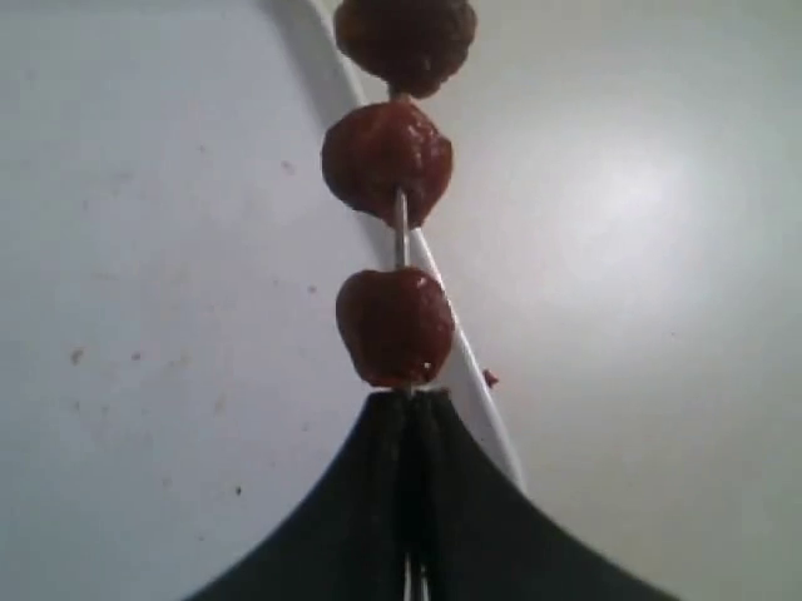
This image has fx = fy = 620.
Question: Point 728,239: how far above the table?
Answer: 0 cm

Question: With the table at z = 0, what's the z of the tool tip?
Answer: 10 cm

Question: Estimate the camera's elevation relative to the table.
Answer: 20 cm

